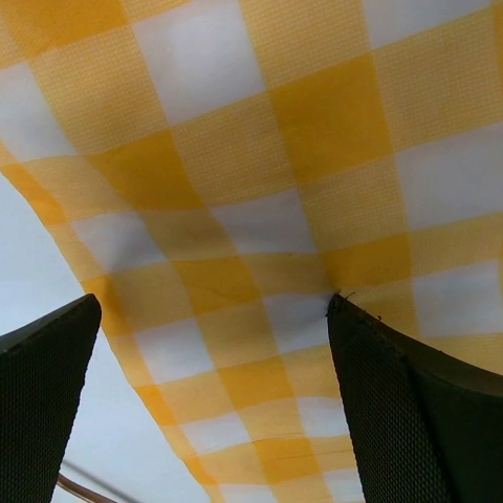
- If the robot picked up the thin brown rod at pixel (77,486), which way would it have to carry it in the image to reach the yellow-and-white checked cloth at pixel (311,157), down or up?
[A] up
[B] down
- [A]
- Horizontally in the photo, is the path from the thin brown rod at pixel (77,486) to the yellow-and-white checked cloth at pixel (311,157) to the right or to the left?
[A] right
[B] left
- [A]
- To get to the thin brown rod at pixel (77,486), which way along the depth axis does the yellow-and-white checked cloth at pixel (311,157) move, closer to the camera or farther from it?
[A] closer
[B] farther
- [B]
